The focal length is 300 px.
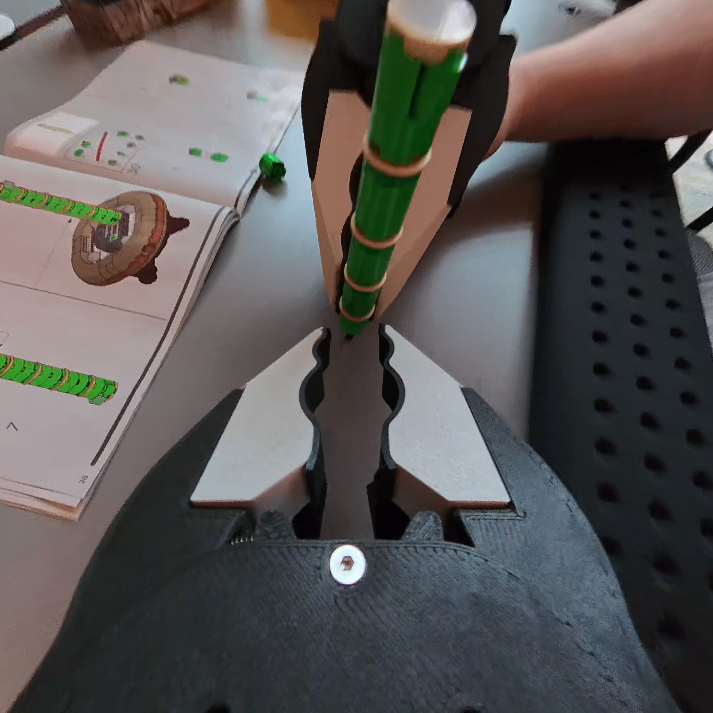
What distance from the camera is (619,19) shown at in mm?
203

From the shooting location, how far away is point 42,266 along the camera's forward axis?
17.9 centimetres

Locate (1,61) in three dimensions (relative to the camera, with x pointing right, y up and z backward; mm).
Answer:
(-314, 262, -265)

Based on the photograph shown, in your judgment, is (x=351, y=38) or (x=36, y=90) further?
(x=36, y=90)

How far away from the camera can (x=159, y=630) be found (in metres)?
0.043

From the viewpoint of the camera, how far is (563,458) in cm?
14.5

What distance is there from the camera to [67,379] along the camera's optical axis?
0.157m

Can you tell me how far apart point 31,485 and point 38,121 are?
0.884 ft

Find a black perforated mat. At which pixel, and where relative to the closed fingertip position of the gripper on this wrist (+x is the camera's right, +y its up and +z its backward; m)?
(625, 347), offset (0.153, -0.009, -0.017)

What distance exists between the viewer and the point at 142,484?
0.067 metres

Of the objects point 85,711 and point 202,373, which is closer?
point 85,711

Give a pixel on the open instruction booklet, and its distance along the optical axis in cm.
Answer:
(116,316), 17.3 cm

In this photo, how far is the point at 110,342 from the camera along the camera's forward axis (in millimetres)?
167

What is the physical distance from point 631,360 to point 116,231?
0.315m

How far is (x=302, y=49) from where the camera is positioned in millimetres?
317

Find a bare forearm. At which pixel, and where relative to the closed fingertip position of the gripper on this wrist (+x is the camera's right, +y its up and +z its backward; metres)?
(602, 77), offset (0.169, 0.177, -0.053)

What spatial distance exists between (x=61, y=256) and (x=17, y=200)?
0.054 m

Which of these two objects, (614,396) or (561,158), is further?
(561,158)

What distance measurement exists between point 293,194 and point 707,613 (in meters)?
0.315

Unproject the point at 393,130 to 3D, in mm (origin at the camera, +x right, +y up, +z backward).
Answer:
(8, 51, -68)
